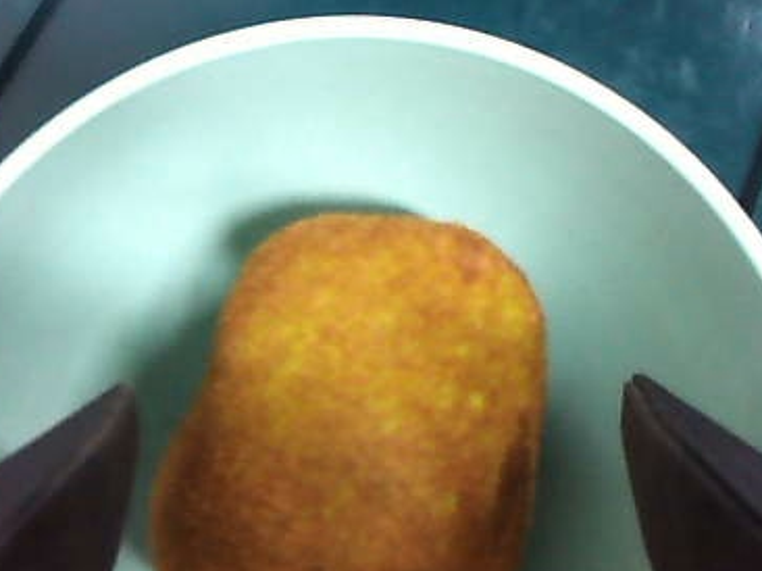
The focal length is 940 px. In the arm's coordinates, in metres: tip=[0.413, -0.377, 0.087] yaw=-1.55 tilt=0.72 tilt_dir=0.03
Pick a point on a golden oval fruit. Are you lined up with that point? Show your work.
Golden oval fruit: at (352, 440)
Going straight down, the gripper lands at: (391, 411)
Error right in the image: about -0.005 m
Error up in the image: about -0.004 m
Image right, in the arm's axes = (cos(yaw), sin(yaw)) = (cos(-1.55), sin(-1.55)) = (0.021, -1.000)
Image up, in the arm's axes = (-sin(yaw), cos(yaw)) = (1.000, 0.021)
Move = error right * image right + error up * image up = -0.005 * (0.021, -1.000) + (-0.004) * (1.000, 0.021) = (-0.004, 0.005) m
Goal = tip + move = (0.413, -0.377) + (-0.004, 0.005) = (0.409, -0.372) m
Length of the move = sqrt((-0.004)^2 + 0.005^2) = 0.006 m
Lined up (within 0.02 m)? 0.006 < 0.02, so yes
